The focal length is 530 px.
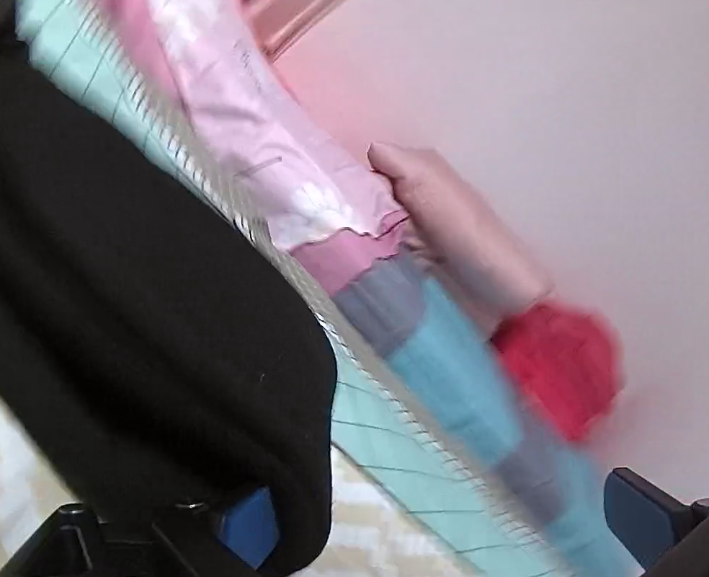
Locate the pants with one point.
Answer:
[116,307]

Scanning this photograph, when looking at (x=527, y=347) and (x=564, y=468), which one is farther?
(x=527, y=347)

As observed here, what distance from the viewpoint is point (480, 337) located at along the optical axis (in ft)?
3.814

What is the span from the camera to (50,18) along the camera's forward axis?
26.6 cm

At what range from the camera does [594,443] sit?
1289 mm

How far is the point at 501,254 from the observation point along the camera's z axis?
3.539 feet

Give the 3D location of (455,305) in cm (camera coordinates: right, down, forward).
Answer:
(21.5, 3.5, 114.8)

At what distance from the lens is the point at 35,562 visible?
0.067 metres

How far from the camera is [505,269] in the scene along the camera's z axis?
1070 mm

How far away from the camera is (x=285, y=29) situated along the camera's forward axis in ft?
4.799

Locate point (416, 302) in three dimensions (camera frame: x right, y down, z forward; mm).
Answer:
(100, 22, 876)

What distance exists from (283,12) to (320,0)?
0.114m

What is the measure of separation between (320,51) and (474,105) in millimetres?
463

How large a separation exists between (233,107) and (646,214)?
1079 mm

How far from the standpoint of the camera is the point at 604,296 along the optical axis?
132.7 cm

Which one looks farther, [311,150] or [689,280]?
[689,280]

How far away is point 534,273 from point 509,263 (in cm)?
6.6

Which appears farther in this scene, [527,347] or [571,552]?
[527,347]
